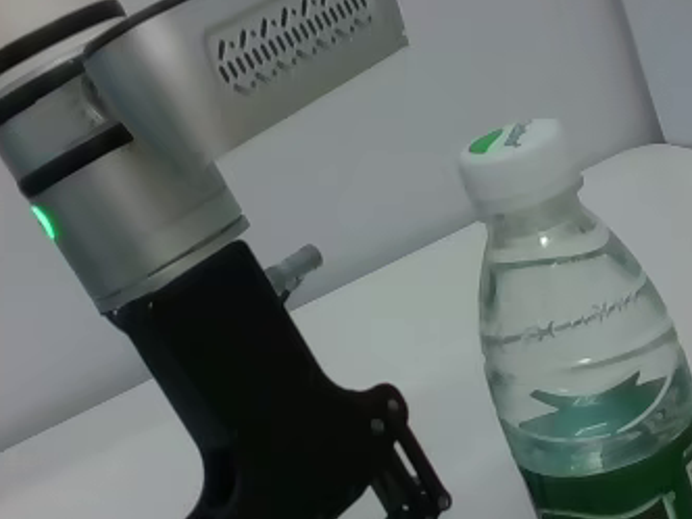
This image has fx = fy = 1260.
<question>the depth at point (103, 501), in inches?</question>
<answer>26</answer>
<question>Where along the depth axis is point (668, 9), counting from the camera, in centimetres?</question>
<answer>81</answer>
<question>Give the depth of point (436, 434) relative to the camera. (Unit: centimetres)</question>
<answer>60</answer>
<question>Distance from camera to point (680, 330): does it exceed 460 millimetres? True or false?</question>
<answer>True.</answer>
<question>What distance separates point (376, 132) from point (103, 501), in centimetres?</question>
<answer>31</answer>
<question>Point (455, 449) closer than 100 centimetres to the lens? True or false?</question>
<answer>True.</answer>
